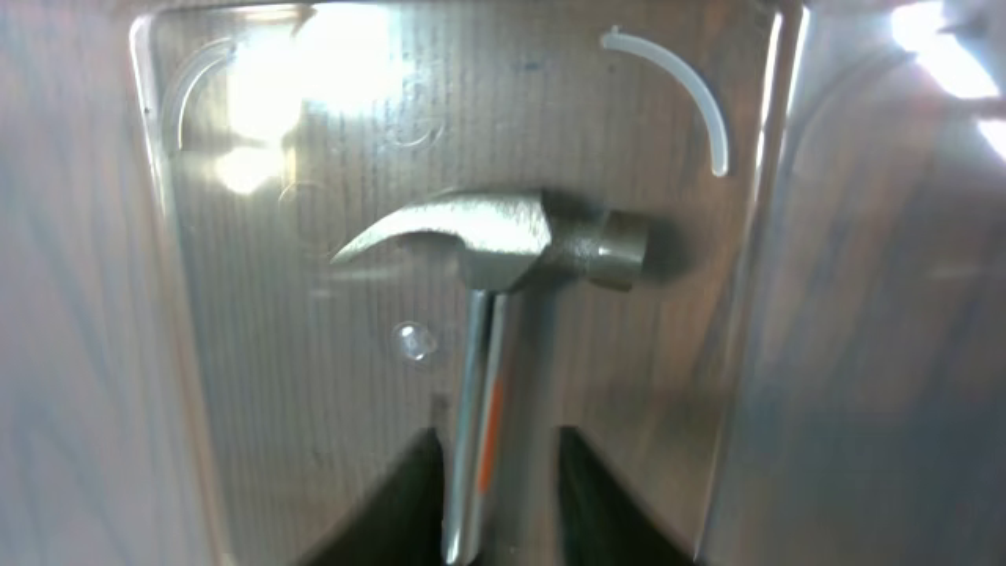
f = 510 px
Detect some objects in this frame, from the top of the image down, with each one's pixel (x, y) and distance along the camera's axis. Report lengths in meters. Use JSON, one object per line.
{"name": "clear plastic bin", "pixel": [279, 134], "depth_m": 0.136}
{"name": "silver claw hammer", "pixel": [505, 236], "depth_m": 0.112}

